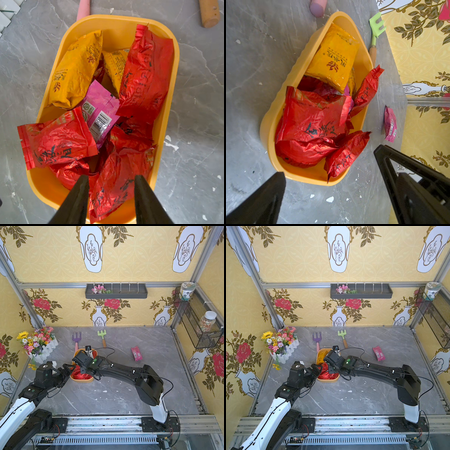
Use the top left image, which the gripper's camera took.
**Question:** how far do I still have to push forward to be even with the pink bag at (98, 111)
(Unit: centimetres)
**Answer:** 8.1 centimetres

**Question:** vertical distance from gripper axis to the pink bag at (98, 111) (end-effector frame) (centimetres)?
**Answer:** Up 0.9 centimetres

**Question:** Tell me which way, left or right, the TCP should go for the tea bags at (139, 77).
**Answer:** Right

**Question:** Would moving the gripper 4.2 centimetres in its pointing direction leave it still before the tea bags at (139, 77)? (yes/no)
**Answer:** Yes

